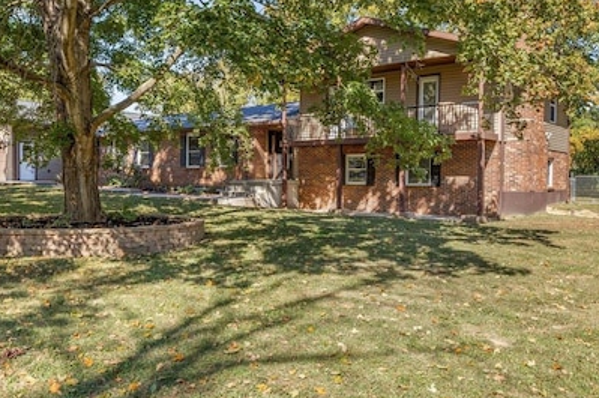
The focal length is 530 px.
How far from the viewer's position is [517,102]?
1257 centimetres

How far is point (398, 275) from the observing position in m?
8.31

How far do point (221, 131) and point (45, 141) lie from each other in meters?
5.44

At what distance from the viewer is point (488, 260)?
9927 millimetres

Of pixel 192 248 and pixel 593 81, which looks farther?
pixel 593 81

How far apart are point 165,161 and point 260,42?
21.1 m

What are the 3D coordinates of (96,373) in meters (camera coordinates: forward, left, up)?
(4.16, 1.63, -1.39)

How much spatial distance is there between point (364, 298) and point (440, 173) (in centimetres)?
1205

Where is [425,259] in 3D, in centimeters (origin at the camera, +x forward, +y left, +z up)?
(986, -223, -107)

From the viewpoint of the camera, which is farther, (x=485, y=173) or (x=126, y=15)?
(x=485, y=173)

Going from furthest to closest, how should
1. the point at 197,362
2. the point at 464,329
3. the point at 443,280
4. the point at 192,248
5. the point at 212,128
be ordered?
the point at 212,128, the point at 192,248, the point at 443,280, the point at 464,329, the point at 197,362

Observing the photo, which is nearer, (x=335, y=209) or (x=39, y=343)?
(x=39, y=343)

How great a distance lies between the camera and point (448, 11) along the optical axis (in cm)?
917

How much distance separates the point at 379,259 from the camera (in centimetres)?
965

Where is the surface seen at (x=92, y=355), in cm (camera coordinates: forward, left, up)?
(452, 181, -136)

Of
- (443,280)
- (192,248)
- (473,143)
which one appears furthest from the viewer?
(473,143)

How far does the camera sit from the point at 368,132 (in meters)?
11.0

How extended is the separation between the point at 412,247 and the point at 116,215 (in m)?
6.34

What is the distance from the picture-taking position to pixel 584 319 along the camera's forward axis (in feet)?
20.8

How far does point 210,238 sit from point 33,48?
5652 millimetres

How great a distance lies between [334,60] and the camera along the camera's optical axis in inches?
380

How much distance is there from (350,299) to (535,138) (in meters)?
16.4

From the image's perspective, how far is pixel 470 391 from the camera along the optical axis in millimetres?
4193
